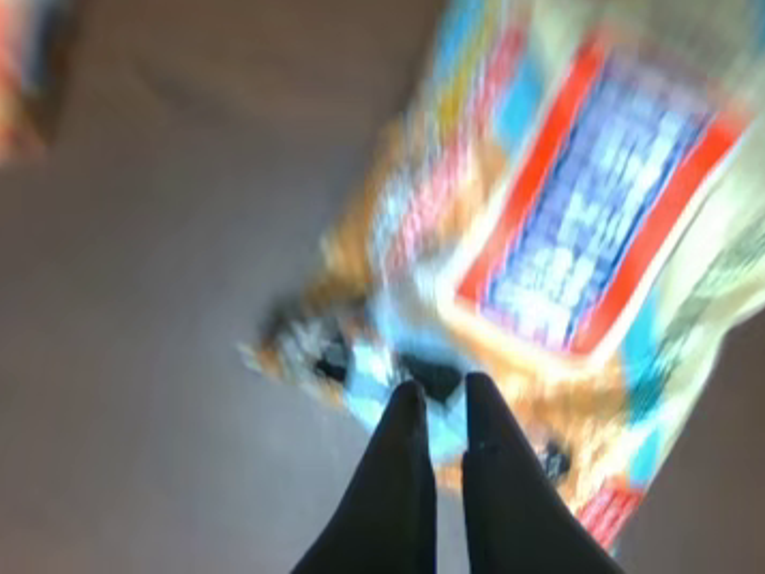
Say how far the tool tip is from the snack bag @ x=729, y=7.
15.0 centimeters
